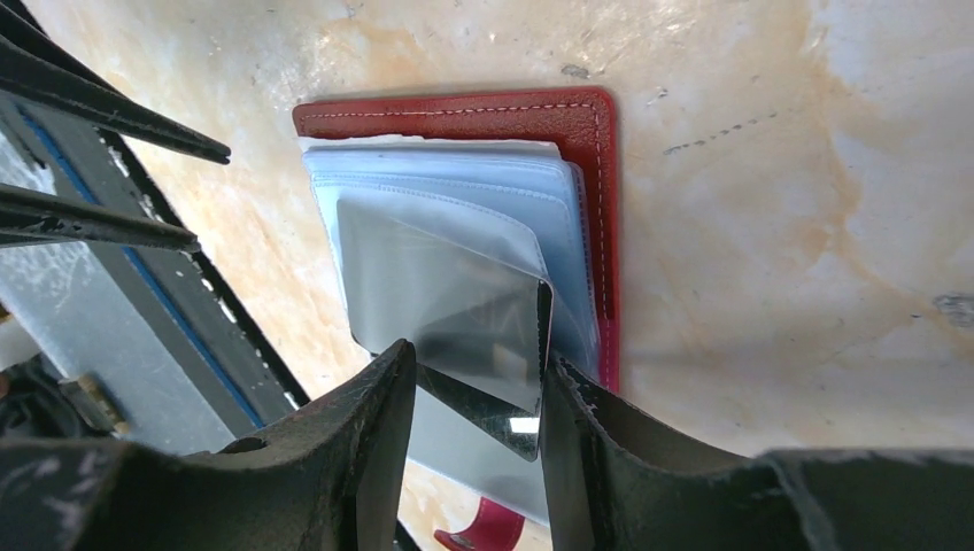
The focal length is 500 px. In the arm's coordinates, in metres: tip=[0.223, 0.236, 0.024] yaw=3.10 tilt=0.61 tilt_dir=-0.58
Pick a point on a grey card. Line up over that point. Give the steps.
Grey card: at (448, 299)
Going straight down, the gripper lands at: (474, 347)
Error right in the image ≈ -0.006 m
Error up in the image ≈ 0.018 m
Image right, in the arm's axes = (cos(yaw), sin(yaw)) = (cos(3.10), sin(3.10)) = (-0.999, 0.042)
Image up, in the arm's axes = (-sin(yaw), cos(yaw)) = (-0.042, -0.999)
Move = error right · image right + error up · image up = -0.006 · (-0.999, 0.042) + 0.018 · (-0.042, -0.999) = (0.005, -0.018) m
Goal = tip + move = (0.223, 0.236) + (0.005, -0.018) = (0.228, 0.218) m
Distance to move = √(0.005² + (-0.018)²) = 0.019 m
Lined up already (within 0.02 m)? 0.019 < 0.02, so yes
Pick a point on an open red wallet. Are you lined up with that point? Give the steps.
Open red wallet: at (597, 172)
Going straight down, the gripper lands at: (474, 347)
Error right in the image ≈ 0.028 m
Error up in the image ≈ 0.057 m
Image right, in the arm's axes = (cos(yaw), sin(yaw)) = (cos(3.10), sin(3.10)) = (-0.999, 0.042)
Image up, in the arm's axes = (-sin(yaw), cos(yaw)) = (-0.042, -0.999)
Move = error right · image right + error up · image up = 0.028 · (-0.999, 0.042) + 0.057 · (-0.042, -0.999) = (-0.030, -0.056) m
Goal = tip + move = (0.223, 0.236) + (-0.030, -0.056) = (0.193, 0.180) m
Distance to move = √((-0.030)² + (-0.056)²) = 0.064 m
Lined up (within 0.02 m)? 0.064 ≥ 0.02, so no
